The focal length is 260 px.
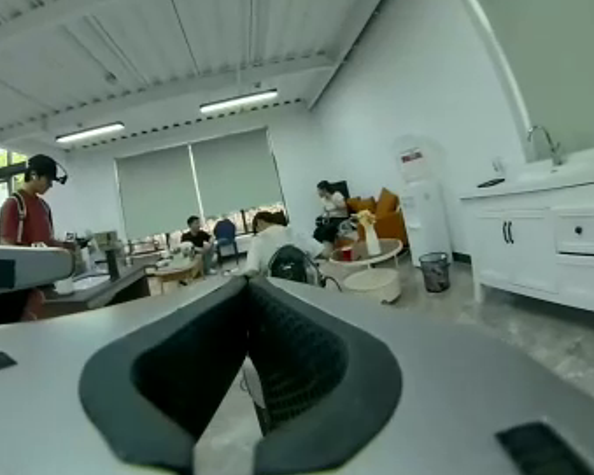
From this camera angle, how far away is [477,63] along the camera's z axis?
1.513 m

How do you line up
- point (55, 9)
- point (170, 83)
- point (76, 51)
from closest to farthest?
point (55, 9) < point (76, 51) < point (170, 83)

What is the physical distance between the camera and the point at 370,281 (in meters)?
2.236

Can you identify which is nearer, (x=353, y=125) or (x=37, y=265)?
(x=37, y=265)

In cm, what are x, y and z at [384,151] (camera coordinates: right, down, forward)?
(110.7, -100.4, 313.1)

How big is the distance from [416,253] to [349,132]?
2156 millimetres

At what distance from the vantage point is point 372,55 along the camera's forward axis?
8.419 feet

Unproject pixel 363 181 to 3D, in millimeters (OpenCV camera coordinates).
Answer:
(1013, -804, 3941)

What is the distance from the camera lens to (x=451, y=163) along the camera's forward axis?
7.227 ft

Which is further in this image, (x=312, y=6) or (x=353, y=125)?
(x=353, y=125)

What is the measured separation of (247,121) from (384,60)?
263.4cm

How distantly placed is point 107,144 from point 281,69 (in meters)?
3.546

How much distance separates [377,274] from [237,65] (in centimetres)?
279.9

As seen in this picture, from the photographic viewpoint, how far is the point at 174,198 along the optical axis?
14.068ft

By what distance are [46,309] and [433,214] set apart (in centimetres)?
285.4

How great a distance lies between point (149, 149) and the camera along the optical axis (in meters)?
4.054

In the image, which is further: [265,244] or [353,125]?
[353,125]

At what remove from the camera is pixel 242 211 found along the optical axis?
451.2 cm

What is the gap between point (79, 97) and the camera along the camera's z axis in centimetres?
241.3

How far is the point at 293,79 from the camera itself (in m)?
3.652

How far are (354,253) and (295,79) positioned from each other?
3.020 meters

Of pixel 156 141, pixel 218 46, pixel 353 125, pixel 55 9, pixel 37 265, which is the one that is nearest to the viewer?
pixel 37 265

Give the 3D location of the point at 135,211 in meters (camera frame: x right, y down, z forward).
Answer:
(-2.833, -0.332, 4.211)
